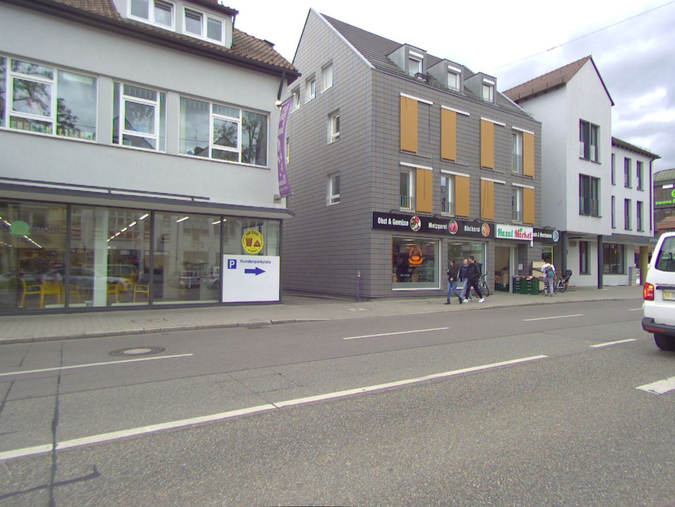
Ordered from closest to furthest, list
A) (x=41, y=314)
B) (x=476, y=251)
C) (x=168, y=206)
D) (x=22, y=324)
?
1. (x=22, y=324)
2. (x=41, y=314)
3. (x=168, y=206)
4. (x=476, y=251)

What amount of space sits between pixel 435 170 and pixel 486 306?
6.66m

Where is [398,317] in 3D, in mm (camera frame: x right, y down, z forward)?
(1663, 1677, 11510)

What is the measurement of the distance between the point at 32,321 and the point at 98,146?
196 inches

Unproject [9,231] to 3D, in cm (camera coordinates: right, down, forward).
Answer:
(-859, -56, 1042)

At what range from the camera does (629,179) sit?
115ft

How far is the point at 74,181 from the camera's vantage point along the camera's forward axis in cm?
1105

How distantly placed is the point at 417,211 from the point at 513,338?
1089cm

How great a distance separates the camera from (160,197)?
11.3 meters

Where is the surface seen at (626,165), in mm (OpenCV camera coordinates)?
(23226, -6800, 34899)

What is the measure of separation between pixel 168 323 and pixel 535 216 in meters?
20.2

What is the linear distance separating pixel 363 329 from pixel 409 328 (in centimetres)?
101

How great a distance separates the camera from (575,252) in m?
30.6

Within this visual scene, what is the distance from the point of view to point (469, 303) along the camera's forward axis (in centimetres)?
1529

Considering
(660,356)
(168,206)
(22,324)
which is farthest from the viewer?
(168,206)

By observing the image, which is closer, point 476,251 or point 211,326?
point 211,326

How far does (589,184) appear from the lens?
26.9 m

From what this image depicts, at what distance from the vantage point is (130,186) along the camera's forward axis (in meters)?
11.6

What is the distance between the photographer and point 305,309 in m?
12.6

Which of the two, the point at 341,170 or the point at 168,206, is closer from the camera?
the point at 168,206

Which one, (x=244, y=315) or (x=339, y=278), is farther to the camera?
(x=339, y=278)

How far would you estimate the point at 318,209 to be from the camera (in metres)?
19.8

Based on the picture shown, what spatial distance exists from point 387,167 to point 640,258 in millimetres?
11160
